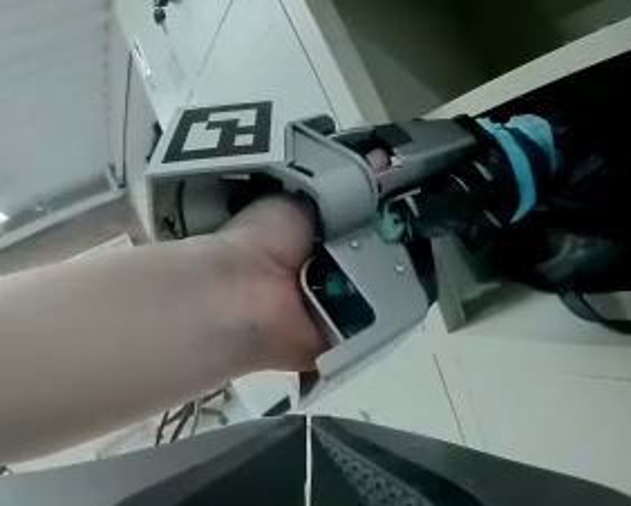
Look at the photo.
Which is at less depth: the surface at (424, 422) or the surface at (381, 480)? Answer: the surface at (381, 480)
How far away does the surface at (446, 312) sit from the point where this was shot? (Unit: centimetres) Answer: 33.3 centimeters
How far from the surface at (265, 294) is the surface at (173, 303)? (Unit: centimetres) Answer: 3.8 centimeters
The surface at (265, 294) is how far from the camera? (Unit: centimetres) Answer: 14.3 centimeters
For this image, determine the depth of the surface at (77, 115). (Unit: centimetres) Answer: 275.2 centimeters
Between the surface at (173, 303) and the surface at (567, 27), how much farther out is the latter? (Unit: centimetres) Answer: 25.6 centimeters
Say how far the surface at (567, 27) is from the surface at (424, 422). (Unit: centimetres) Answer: 62.5 centimeters
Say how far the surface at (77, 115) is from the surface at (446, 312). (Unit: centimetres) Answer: 370.5 centimeters
